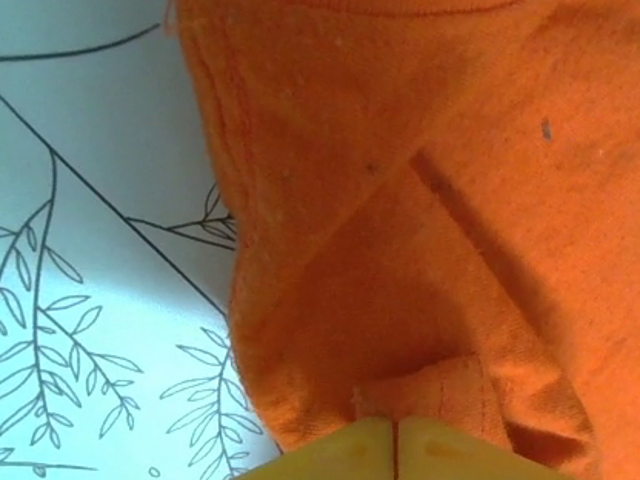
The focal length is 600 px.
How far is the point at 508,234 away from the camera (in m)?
0.110

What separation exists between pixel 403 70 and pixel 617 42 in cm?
4.1

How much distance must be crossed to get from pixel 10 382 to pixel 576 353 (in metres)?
0.111

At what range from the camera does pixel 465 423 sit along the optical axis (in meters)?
0.096

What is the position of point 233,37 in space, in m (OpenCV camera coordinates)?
(-0.012, -0.027, 0.082)

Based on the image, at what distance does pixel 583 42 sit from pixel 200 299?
3.07 inches

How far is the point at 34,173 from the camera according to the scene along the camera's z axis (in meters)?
0.088

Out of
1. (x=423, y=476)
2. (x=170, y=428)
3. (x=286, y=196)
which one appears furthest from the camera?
(x=170, y=428)

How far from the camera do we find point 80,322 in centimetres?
10.0

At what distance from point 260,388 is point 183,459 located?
0.096ft

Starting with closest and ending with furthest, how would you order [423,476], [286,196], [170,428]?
[423,476]
[286,196]
[170,428]

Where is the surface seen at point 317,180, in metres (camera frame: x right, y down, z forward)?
(0.000, -0.009, 0.092)

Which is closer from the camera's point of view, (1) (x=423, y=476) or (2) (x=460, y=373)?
(1) (x=423, y=476)

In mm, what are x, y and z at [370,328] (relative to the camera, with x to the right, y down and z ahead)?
(8, 14, 99)

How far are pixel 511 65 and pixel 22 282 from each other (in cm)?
8.3

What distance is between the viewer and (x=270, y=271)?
9.3cm

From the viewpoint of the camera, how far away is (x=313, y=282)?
97 millimetres

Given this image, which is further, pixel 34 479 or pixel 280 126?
pixel 34 479

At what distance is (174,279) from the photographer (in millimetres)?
101

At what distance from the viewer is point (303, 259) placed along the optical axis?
0.310 feet

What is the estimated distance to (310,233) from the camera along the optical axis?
93 mm

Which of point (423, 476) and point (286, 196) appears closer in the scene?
point (423, 476)
